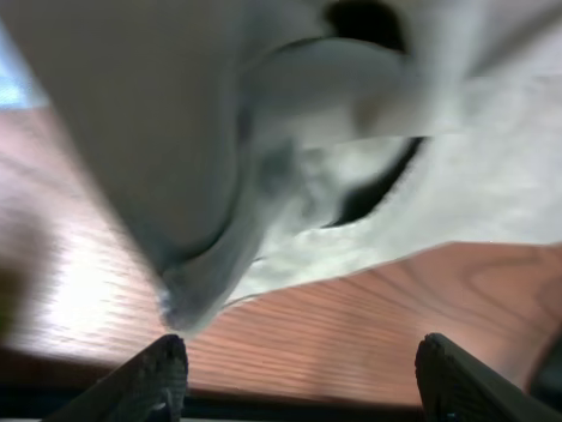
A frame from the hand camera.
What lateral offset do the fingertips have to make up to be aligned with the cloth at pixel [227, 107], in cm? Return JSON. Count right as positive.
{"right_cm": -3.8}
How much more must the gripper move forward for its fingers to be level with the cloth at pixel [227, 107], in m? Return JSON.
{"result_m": 0.131}
